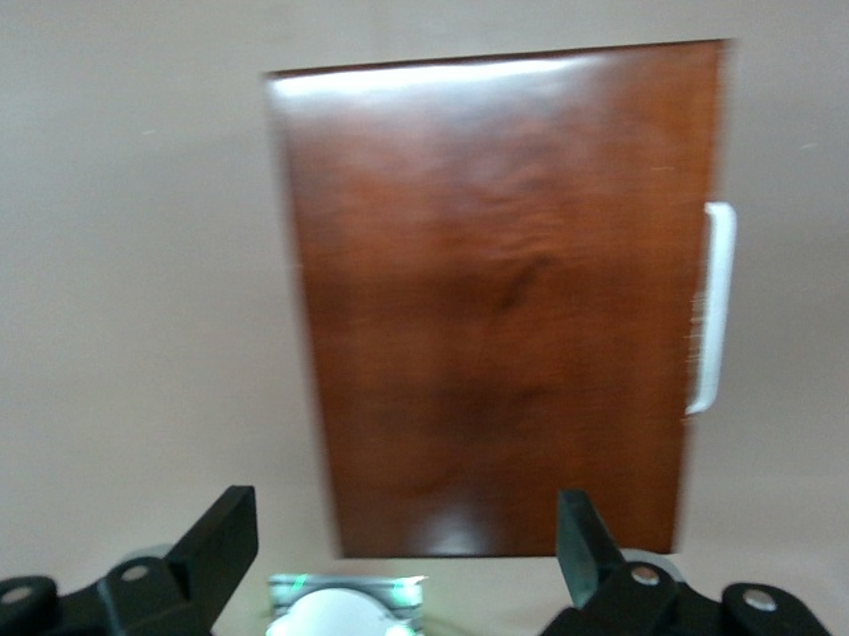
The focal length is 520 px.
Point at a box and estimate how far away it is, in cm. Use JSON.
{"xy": [504, 293], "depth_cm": 32.3}
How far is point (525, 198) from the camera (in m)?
0.305
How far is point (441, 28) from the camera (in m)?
0.466
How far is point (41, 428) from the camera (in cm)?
62.4
